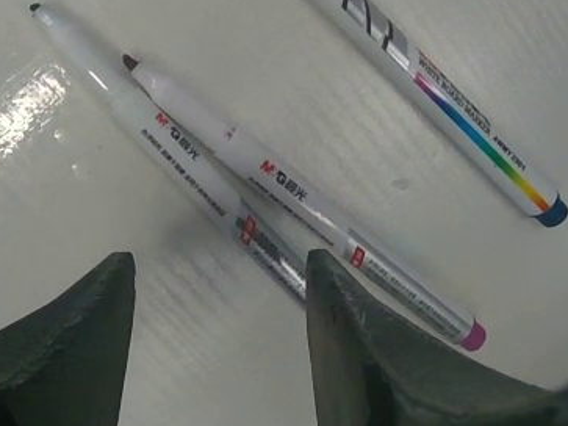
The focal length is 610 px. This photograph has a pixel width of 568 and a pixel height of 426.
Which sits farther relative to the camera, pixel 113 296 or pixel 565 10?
pixel 565 10

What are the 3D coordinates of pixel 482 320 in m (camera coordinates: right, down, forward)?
(0.061, 0.033, 0.195)

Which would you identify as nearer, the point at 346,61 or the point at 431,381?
the point at 431,381

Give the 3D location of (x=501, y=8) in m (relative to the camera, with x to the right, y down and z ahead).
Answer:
(0.058, -0.055, 0.161)

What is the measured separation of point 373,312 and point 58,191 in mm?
91

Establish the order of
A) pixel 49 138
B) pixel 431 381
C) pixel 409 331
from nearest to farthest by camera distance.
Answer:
pixel 431 381
pixel 409 331
pixel 49 138

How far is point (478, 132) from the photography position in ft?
0.54

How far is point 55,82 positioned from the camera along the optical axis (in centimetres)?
14.8

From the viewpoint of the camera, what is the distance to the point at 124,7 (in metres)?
0.14

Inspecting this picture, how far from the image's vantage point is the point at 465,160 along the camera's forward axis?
0.573 ft

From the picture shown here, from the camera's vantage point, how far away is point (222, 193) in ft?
0.53

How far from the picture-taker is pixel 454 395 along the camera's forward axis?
7.6 centimetres

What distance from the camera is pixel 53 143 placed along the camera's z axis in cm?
15.3

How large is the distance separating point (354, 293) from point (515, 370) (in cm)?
10.9

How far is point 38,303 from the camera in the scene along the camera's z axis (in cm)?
16.8

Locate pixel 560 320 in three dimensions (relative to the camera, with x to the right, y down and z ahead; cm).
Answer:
(8.8, 3.4, 20.0)

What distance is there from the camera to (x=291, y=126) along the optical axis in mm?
162

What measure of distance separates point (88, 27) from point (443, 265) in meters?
0.12

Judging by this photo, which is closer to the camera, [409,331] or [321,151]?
[409,331]

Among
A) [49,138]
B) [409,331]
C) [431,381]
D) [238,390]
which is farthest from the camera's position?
[238,390]

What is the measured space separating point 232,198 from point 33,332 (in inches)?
3.04

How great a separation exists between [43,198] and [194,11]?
6.3 centimetres
